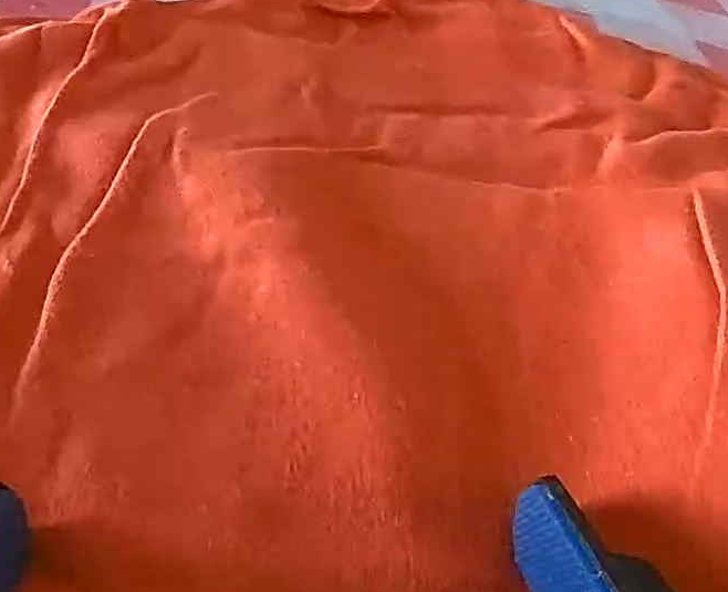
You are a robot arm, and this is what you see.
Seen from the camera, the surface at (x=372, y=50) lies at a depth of 22.0 cm.
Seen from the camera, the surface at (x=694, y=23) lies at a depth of 31.3 cm.
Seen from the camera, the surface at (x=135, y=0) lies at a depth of 21.4 cm.
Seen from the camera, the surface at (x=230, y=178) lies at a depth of 16.7 cm.
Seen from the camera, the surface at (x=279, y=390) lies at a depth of 13.0 cm.
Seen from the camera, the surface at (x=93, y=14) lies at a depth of 20.5 cm.
